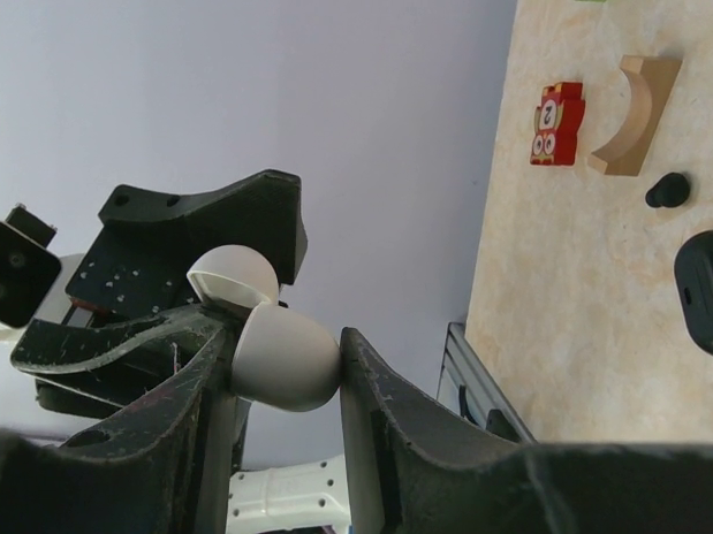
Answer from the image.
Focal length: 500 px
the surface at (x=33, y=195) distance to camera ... 66.3 cm
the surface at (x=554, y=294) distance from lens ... 47.2 cm
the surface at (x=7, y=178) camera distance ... 65.3 cm
